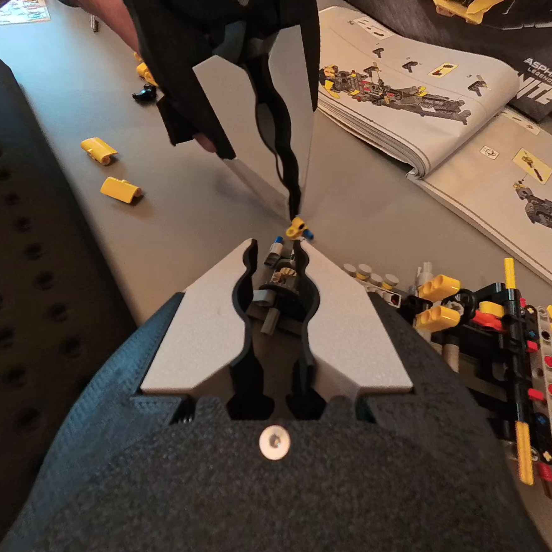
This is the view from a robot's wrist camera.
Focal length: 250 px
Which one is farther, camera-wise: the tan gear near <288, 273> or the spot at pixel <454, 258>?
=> spot at pixel <454, 258>
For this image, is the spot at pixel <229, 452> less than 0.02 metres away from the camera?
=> No.
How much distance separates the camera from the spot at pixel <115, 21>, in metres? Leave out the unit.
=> 0.12
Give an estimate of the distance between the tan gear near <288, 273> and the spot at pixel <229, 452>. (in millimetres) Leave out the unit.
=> 117
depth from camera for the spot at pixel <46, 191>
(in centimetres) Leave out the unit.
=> 17
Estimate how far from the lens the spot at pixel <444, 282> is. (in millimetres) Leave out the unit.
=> 116
